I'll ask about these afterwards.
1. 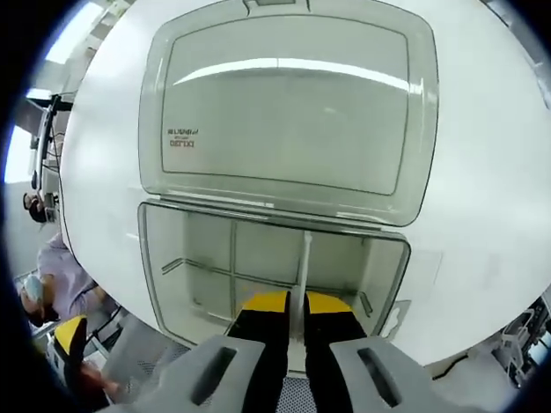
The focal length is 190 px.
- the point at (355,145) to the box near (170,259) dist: 15.4 cm
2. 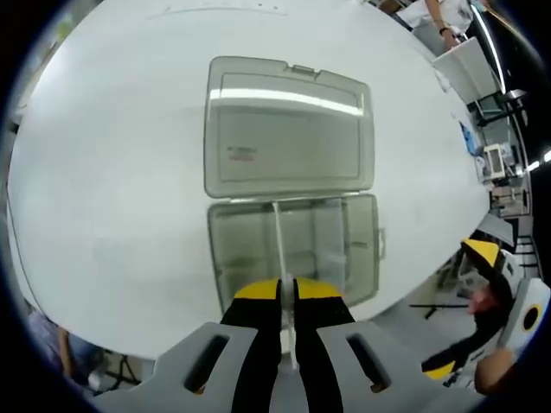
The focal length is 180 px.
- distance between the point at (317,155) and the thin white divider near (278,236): 9.0 cm
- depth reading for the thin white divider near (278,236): 18.7 cm
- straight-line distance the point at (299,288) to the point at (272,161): 10.3 cm
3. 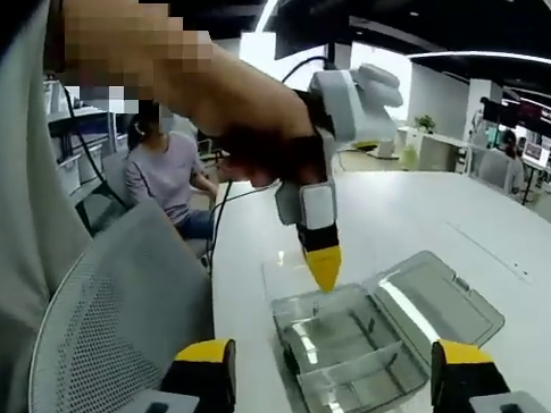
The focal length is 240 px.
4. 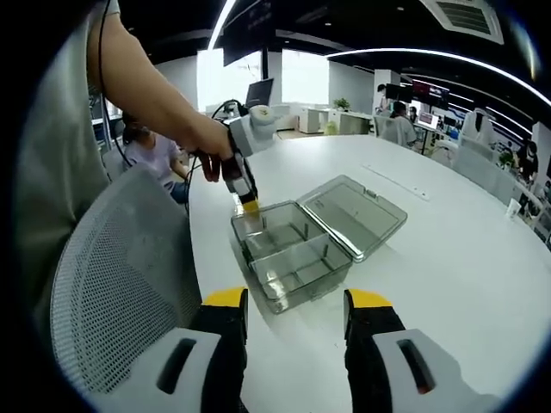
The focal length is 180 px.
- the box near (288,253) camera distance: 22.4 cm
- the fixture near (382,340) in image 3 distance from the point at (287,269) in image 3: 20.5 cm
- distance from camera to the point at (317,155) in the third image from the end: 16.2 cm
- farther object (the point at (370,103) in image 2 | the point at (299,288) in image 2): The point at (370,103) in image 2
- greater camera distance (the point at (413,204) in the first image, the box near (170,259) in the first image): The box near (170,259) in the first image
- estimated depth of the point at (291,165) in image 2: 15.6 cm
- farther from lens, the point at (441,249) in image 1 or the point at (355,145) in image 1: The point at (441,249) in image 1
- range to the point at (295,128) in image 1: 8.2 cm
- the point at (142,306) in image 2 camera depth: 14.4 cm
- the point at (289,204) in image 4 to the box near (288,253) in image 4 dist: 11.8 cm
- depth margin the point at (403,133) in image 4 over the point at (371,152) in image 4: 86.2 cm
